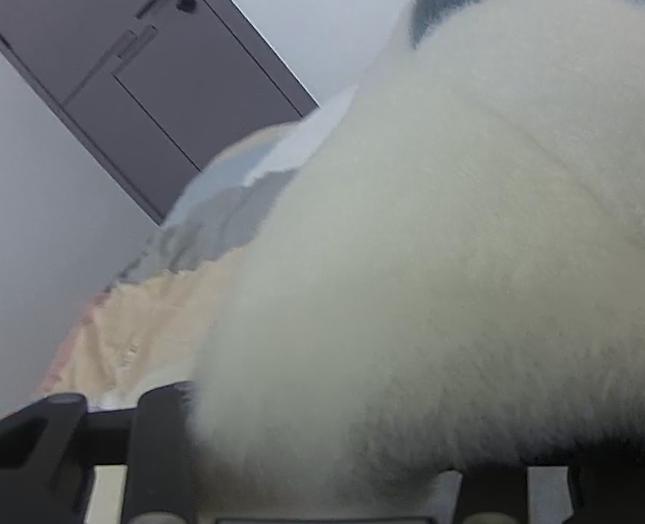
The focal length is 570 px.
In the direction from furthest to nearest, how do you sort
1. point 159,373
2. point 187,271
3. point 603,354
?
point 187,271 → point 159,373 → point 603,354

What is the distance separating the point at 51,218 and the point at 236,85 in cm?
81.9

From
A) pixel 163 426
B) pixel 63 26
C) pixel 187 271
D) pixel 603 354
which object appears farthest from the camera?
pixel 63 26

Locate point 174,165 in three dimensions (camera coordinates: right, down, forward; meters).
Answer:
(-0.495, -0.317, 1.825)

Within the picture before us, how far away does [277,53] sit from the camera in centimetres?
134.9

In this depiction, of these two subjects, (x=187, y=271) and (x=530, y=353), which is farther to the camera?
(x=187, y=271)

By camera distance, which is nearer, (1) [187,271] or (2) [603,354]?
(2) [603,354]

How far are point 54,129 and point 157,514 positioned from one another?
205.0cm

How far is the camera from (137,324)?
2.435 feet

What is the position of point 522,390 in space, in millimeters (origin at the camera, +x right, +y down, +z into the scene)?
(25, 16, 66)

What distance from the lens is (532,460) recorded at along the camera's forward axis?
0.071 meters

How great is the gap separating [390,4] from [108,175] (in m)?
1.266

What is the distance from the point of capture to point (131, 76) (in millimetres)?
1590

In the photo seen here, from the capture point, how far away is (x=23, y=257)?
1.667 m

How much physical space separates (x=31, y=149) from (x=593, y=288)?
2.012m

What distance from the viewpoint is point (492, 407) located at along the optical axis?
0.221ft

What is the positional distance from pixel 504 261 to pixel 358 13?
1.251 meters

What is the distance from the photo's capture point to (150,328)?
686mm

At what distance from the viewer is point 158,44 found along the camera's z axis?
4.798ft

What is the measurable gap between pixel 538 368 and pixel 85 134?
206.1 cm

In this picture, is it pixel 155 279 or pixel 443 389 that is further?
pixel 155 279

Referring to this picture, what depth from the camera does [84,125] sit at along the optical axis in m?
1.839

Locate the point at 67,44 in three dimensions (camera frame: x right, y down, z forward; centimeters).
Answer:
(-81.5, -68.1, 157.3)
